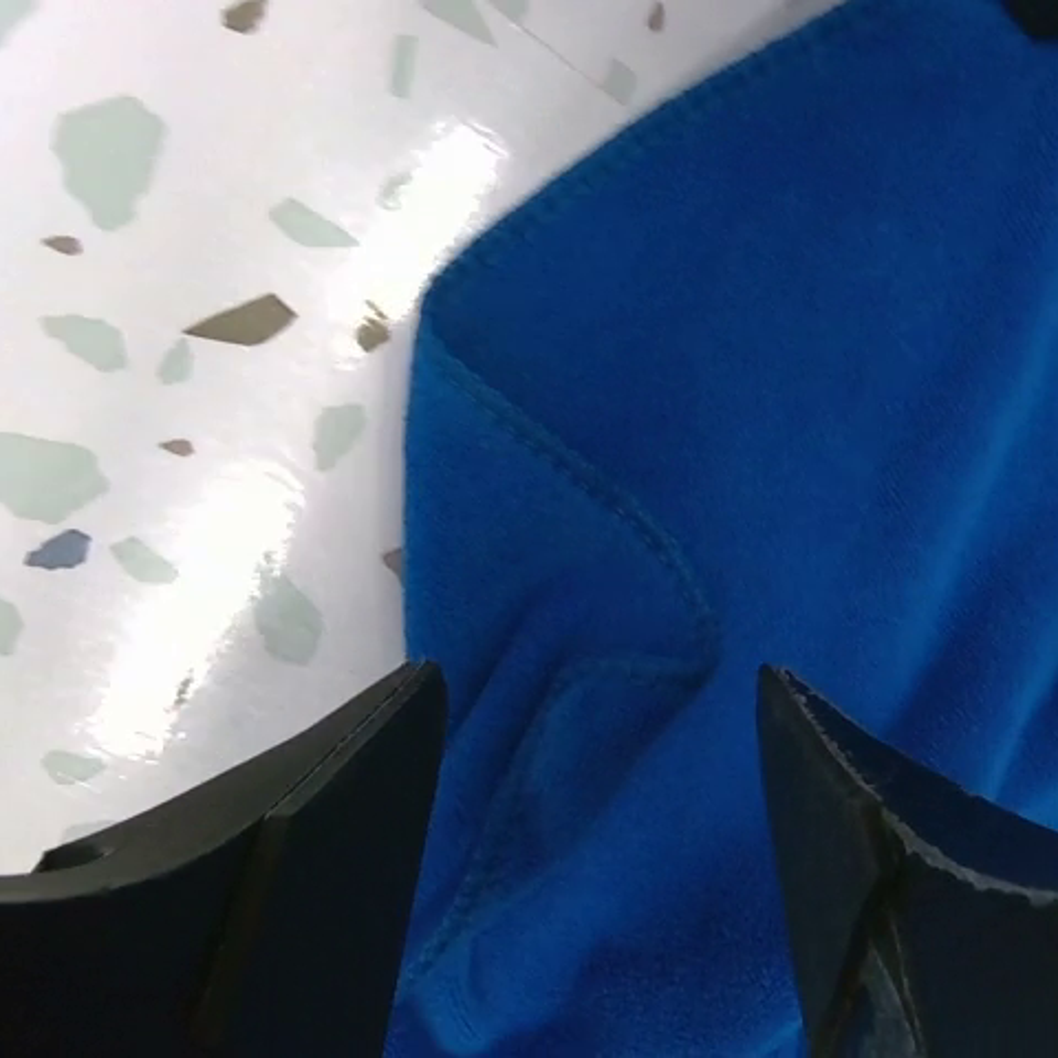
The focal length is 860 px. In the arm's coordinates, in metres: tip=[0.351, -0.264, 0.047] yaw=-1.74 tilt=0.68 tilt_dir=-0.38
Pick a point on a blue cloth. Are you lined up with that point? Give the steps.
Blue cloth: at (898, 375)
Going straight down, the gripper lands at: (579, 630)
Offset right in the image ≈ 0.068 m
Offset up in the image ≈ 0.052 m
Image right, in the arm's axes = (cos(yaw), sin(yaw)) = (cos(-1.74), sin(-1.74)) = (-0.168, -0.986)
Image up, in the arm's axes = (-sin(yaw), cos(yaw)) = (0.986, -0.168)
Move = offset right * image right + offset up * image up = 0.068 * (-0.168, -0.986) + 0.052 * (0.986, -0.168) = (0.040, -0.076) m
Target = tip + move = (0.351, -0.264) + (0.040, -0.076) = (0.391, -0.340) m
Length of the move = sqrt(0.040^2 + (-0.076)^2) = 0.086 m
Lined up (within 0.02 m)? 0.086 >= 0.02, so no
